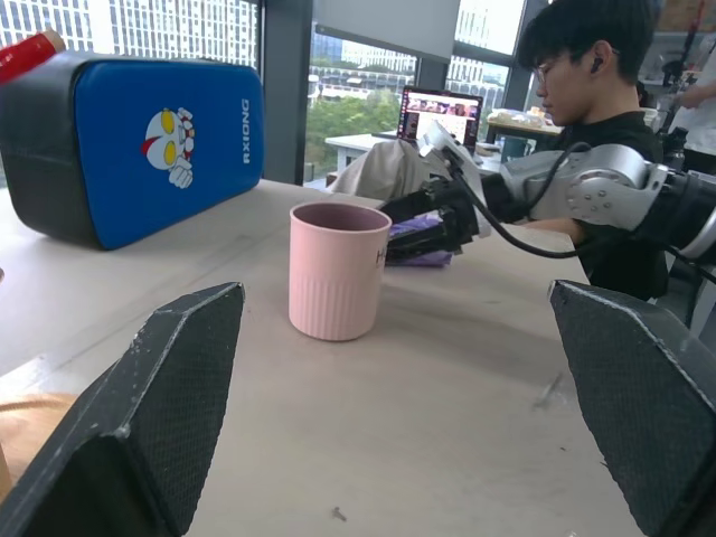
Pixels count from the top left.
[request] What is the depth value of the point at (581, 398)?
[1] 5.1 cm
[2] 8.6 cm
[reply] [2] 8.6 cm
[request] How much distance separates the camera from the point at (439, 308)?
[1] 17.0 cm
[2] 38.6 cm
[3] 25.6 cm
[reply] [2] 38.6 cm
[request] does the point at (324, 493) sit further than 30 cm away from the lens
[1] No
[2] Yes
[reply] [1] No
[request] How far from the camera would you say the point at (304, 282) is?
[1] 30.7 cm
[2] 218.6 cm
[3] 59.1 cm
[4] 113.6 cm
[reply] [1] 30.7 cm
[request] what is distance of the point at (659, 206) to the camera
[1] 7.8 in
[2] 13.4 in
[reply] [2] 13.4 in
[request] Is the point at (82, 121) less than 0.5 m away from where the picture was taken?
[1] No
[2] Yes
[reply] [2] Yes
